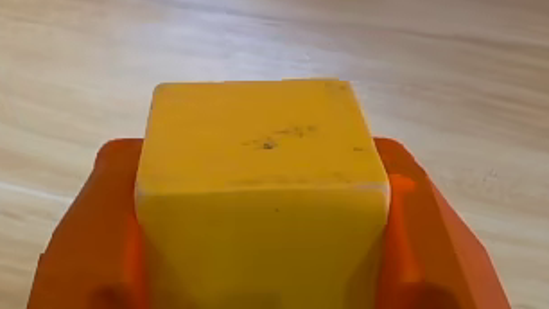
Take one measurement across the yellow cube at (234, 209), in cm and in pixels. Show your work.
Physical size: about 4.1 cm
Edge pixels: (137, 212), (388, 206)
Size in pixels = sqrt((388 - 137)^2 + (212 - 206)^2) = 251 px
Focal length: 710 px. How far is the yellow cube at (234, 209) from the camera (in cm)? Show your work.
Distance from the camera = focal length * physical size / size in pixels = 710 * 4.1 / 251 = 11.6 cm
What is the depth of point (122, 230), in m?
0.114
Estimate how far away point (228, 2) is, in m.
0.274
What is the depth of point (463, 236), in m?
0.114
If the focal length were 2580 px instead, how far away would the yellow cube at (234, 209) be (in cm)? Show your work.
Distance from the camera = focal length * physical size / size in pixels = 2580 * 4.1 / 251 = 42.1 cm
